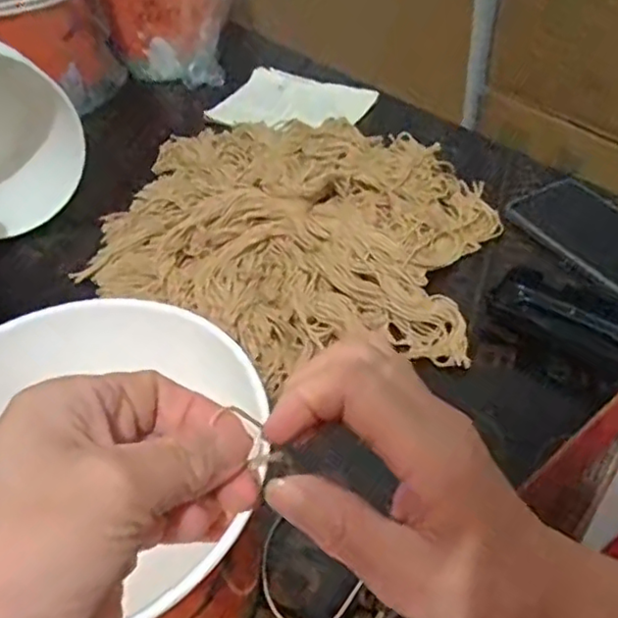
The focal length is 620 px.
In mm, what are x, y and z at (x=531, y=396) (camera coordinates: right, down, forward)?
(159, 63, 446)

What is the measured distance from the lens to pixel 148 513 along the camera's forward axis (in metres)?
0.178

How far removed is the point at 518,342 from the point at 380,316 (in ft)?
0.339

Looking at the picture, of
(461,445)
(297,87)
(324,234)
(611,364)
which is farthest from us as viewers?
(297,87)

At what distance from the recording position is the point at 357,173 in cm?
54.5

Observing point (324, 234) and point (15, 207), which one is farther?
point (15, 207)

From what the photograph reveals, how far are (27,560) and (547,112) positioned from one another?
4.758 feet

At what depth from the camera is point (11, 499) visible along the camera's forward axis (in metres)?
0.159

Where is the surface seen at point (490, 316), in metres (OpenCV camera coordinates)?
(0.139, 0.006, 0.475)

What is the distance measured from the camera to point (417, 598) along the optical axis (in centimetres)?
21.0

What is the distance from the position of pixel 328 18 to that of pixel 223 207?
0.414 m

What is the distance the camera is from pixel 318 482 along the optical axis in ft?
0.731

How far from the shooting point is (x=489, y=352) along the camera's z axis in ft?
1.505

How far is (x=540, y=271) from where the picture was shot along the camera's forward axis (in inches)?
19.31

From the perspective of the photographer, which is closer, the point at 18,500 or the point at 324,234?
the point at 18,500

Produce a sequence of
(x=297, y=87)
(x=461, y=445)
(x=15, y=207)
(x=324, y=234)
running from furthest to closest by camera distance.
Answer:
1. (x=297, y=87)
2. (x=15, y=207)
3. (x=324, y=234)
4. (x=461, y=445)

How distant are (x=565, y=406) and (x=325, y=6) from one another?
0.583m

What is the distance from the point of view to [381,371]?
0.237 metres

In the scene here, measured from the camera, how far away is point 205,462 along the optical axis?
0.671 feet

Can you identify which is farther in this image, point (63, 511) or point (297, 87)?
point (297, 87)

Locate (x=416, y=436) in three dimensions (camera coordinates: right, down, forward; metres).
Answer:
(0.038, 0.045, 0.220)

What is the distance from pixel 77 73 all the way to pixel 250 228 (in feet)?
1.202

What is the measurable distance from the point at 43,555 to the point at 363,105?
25.15 inches
